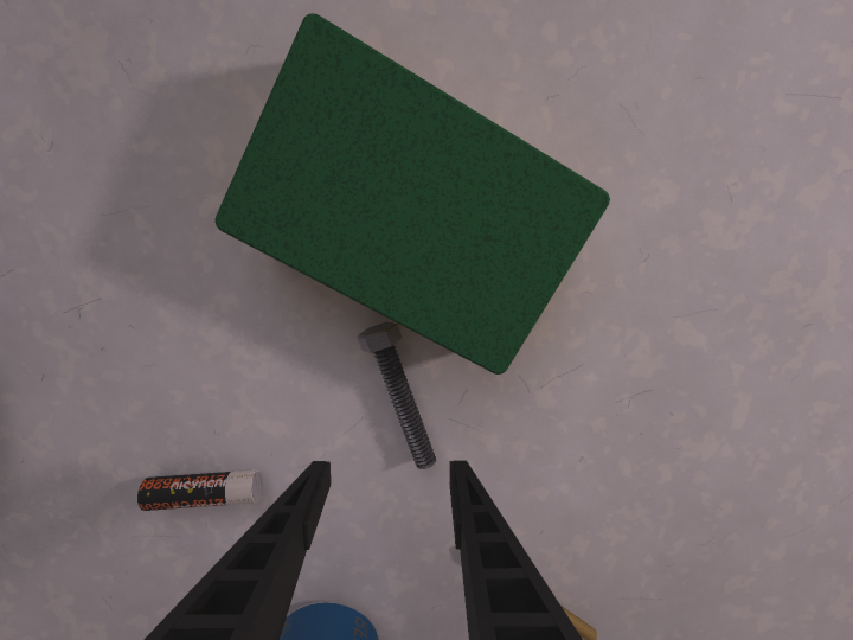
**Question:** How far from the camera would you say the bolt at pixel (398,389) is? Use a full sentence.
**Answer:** The bolt at pixel (398,389) is at a depth of 7.7 in.

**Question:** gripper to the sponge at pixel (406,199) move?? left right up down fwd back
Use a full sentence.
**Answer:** The three-part move needed to put the fingertips on the sponge at pixel (406,199) is 0.2 in to the right, 3.2 in up and 1.1 in forward.

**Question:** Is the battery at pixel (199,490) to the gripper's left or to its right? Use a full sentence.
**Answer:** For alignment with the battery at pixel (199,490), the direction of travel is left.

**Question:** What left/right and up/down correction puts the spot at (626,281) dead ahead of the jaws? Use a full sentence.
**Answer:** To aim the arm at the spot at (626,281), jog it 3.9 in to the right and 1.9 in up.

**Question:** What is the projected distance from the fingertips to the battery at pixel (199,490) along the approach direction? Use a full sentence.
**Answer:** The fingertips would draw even with the battery at pixel (199,490) after a forward move of 2.1 in.

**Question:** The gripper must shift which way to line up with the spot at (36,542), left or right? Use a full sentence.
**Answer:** Horizontally, the spot at (36,542) is offset from the gripper to the left.

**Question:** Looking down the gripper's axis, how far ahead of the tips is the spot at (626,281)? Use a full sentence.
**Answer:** For the fingertips to be even with the spot at (626,281), the arm must advance 2.8 in.

